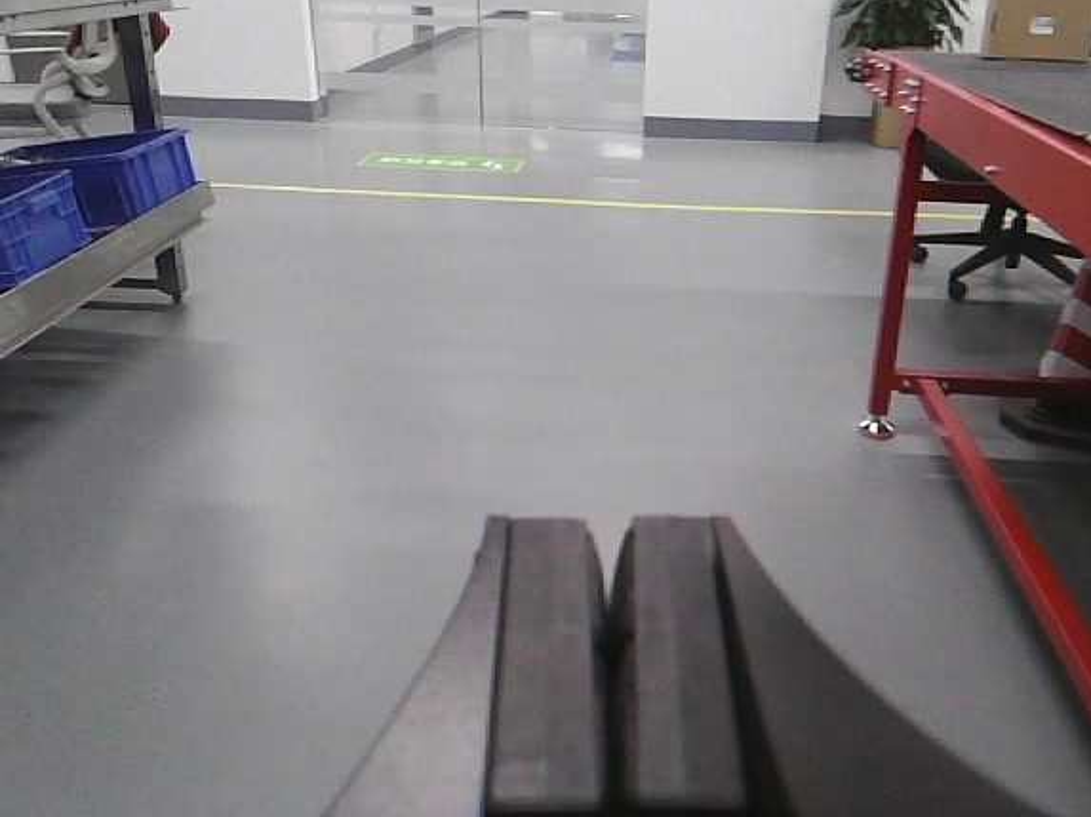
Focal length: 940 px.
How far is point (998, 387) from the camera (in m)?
2.005
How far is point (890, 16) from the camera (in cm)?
467.5
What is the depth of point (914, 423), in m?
2.103
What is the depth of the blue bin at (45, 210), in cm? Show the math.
Actual size ~ 20.3 cm
Opposite edges: (45, 172), (45, 267)
Size in pixels = 267 - 172 = 95 px
Depth = focal length * actual size / size in pixels = 940 * 20.3 / 95 = 200.9 cm
